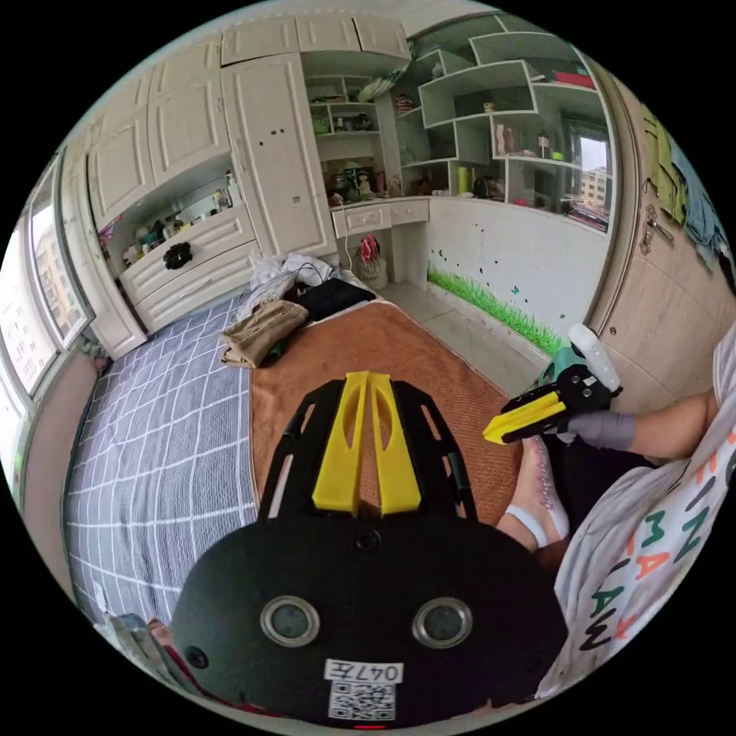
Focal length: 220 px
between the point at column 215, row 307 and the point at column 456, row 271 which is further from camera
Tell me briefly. The farther one is the point at column 456, row 271.
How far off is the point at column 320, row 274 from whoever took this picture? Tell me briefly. It's 2.3 meters away.
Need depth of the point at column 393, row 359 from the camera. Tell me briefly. Maybe 1.3 meters.
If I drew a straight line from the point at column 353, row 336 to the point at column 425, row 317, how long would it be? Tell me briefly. The distance is about 2.0 meters.
